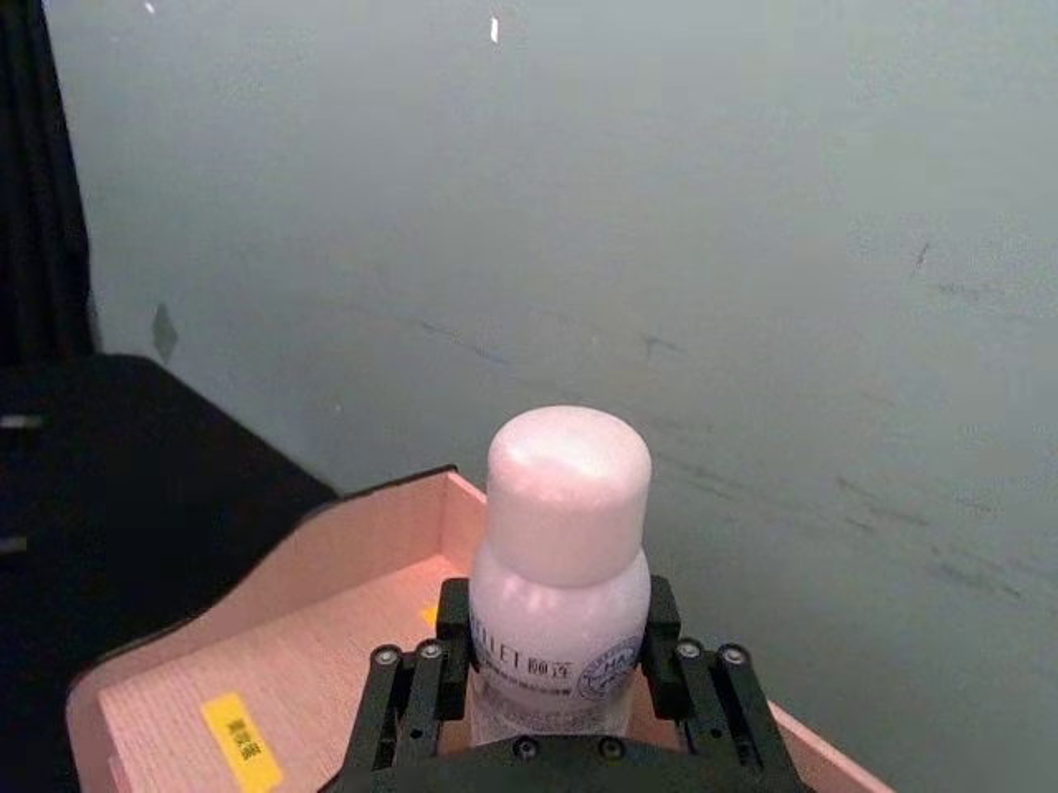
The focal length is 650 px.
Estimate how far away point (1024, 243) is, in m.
0.231
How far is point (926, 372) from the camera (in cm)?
26.0
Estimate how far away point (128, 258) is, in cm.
76.7
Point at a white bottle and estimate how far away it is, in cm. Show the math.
Position in the image: (559, 579)
Edge pixels: (472, 575), (648, 577)
Apparent span = √((648 - 472)² + (577 - 575)²) = 176 px
Actual span ≈ 3.8 cm
Distance from the camera = focal length × actual span / apparent span = 650 × 3.8 / 176 = 14.0 cm
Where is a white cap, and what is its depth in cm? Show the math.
Position in the image: (567, 466)
Edge pixels: (569, 407), (569, 585)
Apparent span = 585 - 407 = 178 px
Actual span ≈ 3.7 cm
Distance from the camera = focal length × actual span / apparent span = 650 × 3.7 / 178 = 13.5 cm
